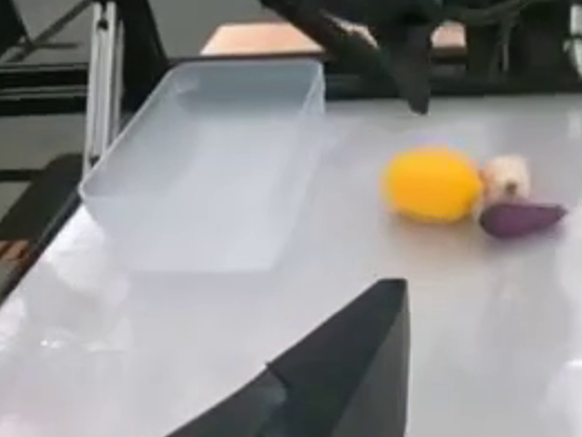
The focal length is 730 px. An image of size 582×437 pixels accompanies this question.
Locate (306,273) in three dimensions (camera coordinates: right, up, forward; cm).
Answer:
(1.2, -3.6, 48.8)

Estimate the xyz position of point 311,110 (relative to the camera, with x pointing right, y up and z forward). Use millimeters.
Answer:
(17, 80, 540)

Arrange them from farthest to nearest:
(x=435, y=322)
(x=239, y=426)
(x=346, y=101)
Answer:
1. (x=346, y=101)
2. (x=435, y=322)
3. (x=239, y=426)

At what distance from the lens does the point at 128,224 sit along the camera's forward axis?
0.489 meters

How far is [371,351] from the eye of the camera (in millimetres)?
80

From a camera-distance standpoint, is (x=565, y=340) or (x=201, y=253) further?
(x=201, y=253)

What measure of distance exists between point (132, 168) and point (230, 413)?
1.563 feet

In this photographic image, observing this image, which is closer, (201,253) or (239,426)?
(239,426)

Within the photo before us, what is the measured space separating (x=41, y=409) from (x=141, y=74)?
1.078 feet

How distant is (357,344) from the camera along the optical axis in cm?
8.2

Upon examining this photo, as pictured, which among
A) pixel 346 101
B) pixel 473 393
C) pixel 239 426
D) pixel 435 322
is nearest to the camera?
pixel 239 426

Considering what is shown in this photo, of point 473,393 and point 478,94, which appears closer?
point 473,393

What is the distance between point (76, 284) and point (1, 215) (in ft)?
6.081

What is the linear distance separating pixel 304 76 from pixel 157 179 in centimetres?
13.6

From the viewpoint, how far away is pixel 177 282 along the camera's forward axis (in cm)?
50.7

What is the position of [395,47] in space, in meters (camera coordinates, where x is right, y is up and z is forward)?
(0.057, 0.092, 0.383)

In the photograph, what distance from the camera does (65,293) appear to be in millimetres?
523

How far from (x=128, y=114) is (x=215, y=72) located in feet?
0.356

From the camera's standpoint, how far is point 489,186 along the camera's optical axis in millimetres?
483

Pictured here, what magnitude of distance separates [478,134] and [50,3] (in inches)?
125.45

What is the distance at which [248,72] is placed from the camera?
59.6 cm

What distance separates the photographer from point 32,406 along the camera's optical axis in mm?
447

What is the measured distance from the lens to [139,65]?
2.210ft
